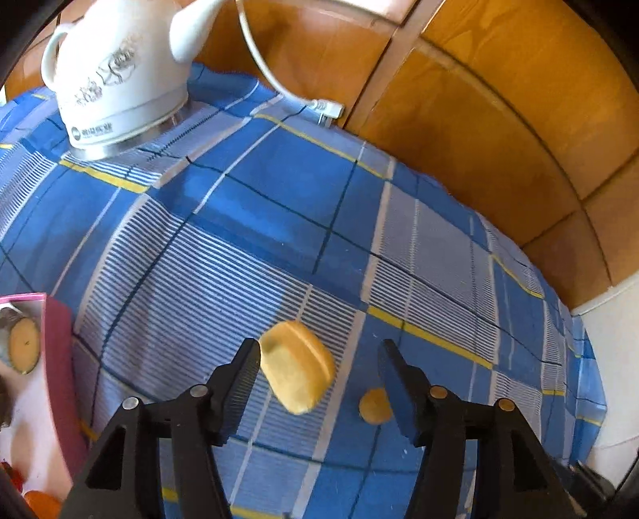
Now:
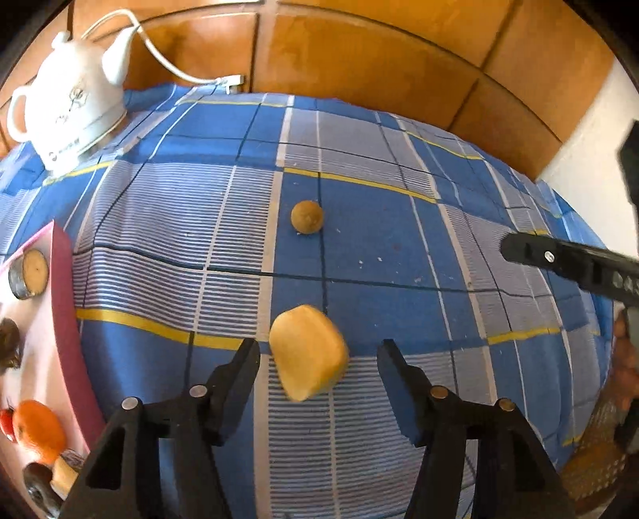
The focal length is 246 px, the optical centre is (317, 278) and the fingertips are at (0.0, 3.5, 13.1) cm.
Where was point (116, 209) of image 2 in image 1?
[135, 309]
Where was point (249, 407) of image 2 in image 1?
out of view
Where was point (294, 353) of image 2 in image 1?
out of view
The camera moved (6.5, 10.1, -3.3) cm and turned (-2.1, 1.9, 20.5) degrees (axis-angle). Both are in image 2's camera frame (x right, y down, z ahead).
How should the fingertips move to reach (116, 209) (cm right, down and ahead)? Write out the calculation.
Match in image 1: (135, 309)
Lens distortion: too large to triangulate
Depth by eye: about 13.7 cm
Right of the camera: about -15.6 cm
Down from the camera: about -5.3 cm
Offset = (right, down, depth) - fingertips = (-15.6, -5.3, 13.7) - (0.0, 3.5, 13.1) = (-15.6, -8.8, 0.6) cm
Between the fingers? no
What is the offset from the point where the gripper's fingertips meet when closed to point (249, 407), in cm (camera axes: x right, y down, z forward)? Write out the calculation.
Match in image 1: out of view, so can't triangulate
Depth by eye: about 11.3 cm
Right of the camera: about -3.6 cm
Down from the camera: about 6.8 cm
Offset = (right, down, depth) - fingertips = (-3.6, 6.8, 11.3) - (0.0, 3.5, 13.1) = (-3.6, 3.3, -1.8) cm
Between the fingers? no
